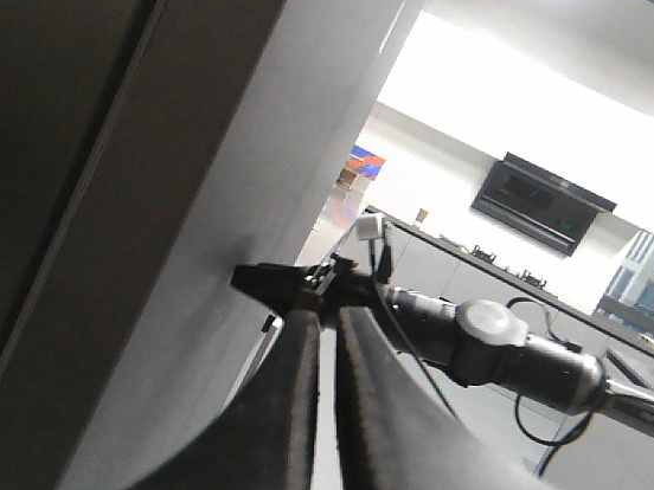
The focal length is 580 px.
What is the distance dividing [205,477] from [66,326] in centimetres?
38.1

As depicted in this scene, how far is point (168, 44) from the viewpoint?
1.132ft

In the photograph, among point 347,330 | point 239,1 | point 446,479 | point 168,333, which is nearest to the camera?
point 446,479

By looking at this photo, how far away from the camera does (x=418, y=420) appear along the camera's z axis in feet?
0.260

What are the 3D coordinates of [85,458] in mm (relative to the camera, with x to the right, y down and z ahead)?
(-178, 157, 445)

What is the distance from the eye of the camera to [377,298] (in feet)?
1.759

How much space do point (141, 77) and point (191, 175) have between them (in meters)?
0.066

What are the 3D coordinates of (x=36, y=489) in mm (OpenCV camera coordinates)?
(-207, 173, 430)

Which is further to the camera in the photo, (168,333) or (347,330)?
(168,333)

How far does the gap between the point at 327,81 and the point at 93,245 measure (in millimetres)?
266

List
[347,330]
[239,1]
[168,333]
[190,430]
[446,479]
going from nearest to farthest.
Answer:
1. [446,479]
2. [347,330]
3. [239,1]
4. [168,333]
5. [190,430]

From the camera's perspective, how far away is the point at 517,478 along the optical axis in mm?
66

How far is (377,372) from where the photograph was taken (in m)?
0.092

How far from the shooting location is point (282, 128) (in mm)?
474

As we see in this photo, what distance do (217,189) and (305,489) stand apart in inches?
13.78

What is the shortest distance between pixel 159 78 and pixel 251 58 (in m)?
0.058

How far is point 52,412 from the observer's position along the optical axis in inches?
16.62

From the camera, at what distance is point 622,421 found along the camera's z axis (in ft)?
1.632

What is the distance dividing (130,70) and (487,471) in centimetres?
34.0

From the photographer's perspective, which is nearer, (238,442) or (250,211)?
(238,442)

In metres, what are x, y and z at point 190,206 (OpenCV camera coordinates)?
(-0.088, -0.025, 0.374)

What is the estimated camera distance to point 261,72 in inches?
14.22

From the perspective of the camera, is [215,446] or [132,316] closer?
[215,446]
